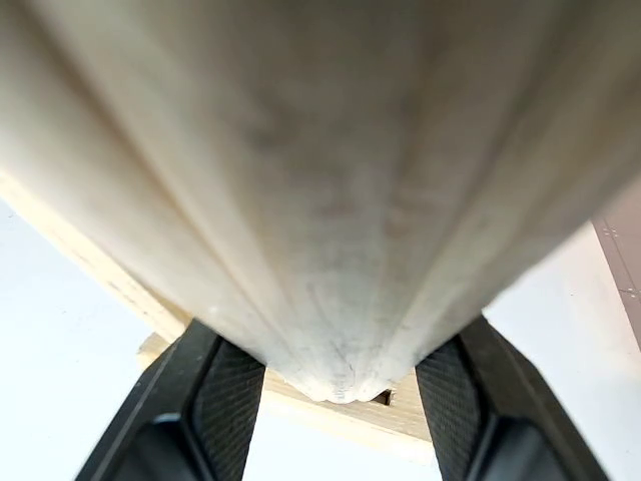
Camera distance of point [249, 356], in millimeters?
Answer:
About 75mm.
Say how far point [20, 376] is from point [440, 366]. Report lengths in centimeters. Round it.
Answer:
The distance is about 36cm.
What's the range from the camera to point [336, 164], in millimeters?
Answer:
About 38mm from the camera.
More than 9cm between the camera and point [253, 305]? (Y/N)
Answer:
N
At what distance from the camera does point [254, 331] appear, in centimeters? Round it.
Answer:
Somewhere near 7cm.
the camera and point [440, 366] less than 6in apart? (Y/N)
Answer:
Y
